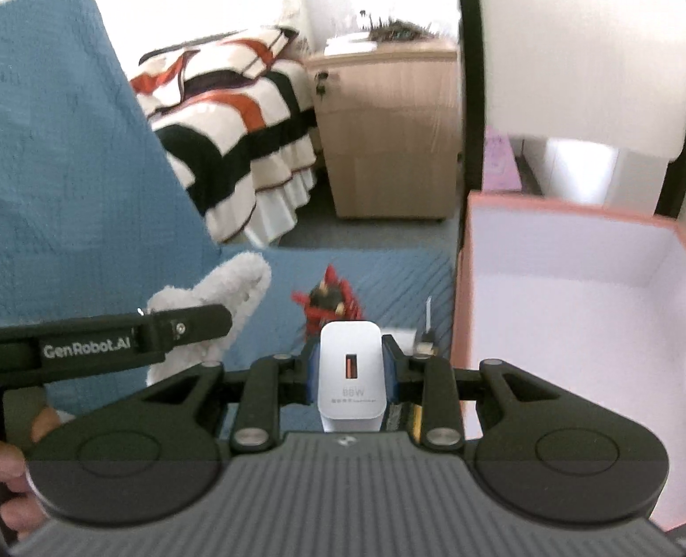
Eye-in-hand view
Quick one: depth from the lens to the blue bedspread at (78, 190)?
I'd say 11.3 inches.
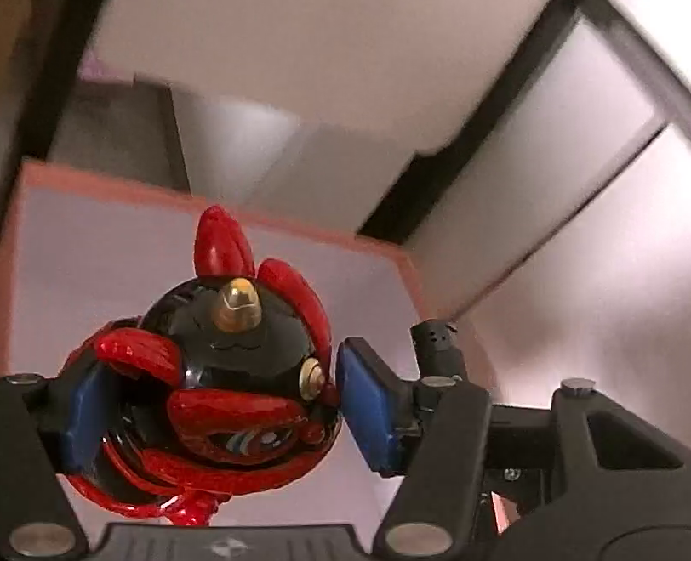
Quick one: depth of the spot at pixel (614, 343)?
I'd say 17.0 inches.
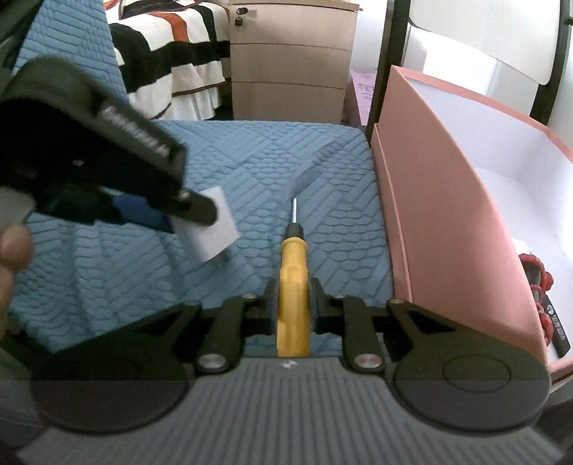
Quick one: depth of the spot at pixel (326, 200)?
I'd say 10.5 inches.
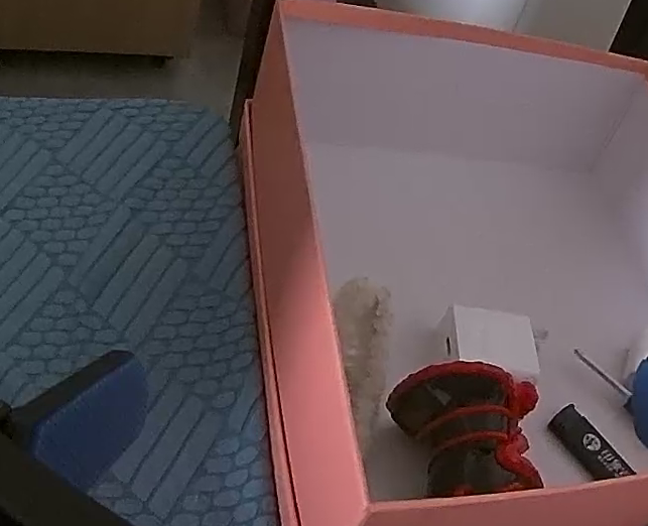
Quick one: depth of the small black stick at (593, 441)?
I'd say 16.8 inches.
